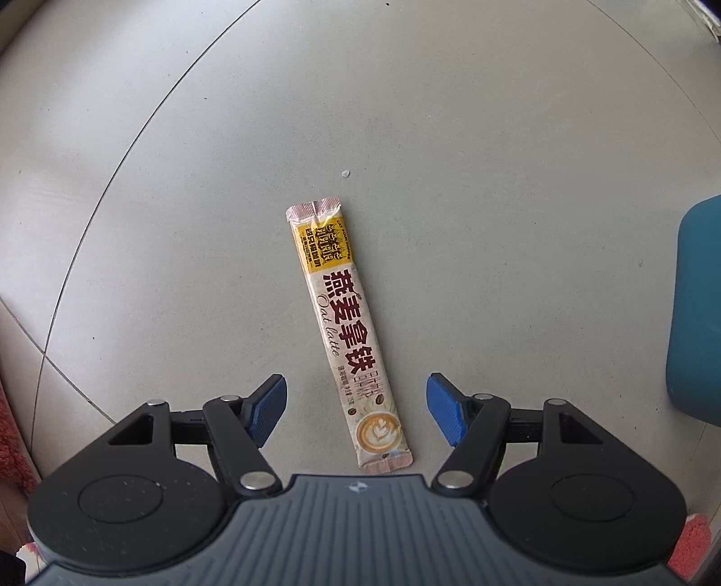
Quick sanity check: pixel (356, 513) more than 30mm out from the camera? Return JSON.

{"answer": true}

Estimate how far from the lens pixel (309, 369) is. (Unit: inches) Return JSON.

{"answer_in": 6.4}

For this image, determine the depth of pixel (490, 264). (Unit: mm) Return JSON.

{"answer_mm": 168}

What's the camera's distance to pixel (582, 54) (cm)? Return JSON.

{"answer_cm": 17.3}

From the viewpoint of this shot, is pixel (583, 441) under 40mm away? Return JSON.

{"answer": false}

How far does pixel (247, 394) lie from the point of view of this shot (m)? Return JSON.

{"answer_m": 0.163}

